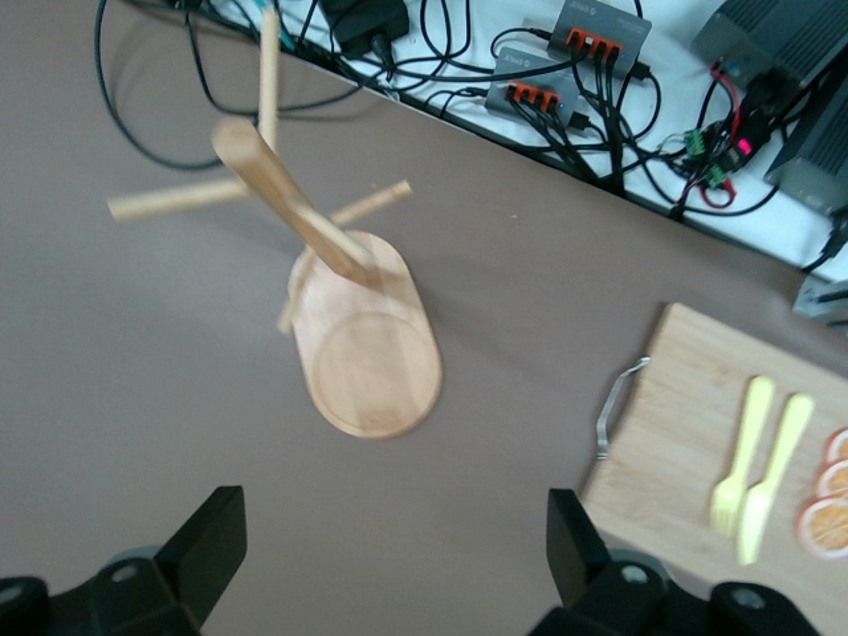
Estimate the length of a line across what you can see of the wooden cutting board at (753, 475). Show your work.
Real size: about 23.8 cm
Opposite edges: (707, 580), (805, 361)
Apparent size = sqrt((805 - 707)^2 + (580 - 361)^2) = 240 px
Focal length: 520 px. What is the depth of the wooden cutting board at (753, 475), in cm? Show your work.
Distance from the camera = focal length * real size / apparent size = 520 * 23.8 / 240 = 51.6 cm
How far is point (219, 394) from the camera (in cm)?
53.8
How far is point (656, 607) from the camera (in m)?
0.096
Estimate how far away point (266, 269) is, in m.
0.552
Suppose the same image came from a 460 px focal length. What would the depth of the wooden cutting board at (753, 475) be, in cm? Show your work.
Distance from the camera = focal length * real size / apparent size = 460 * 23.8 / 240 = 45.6 cm
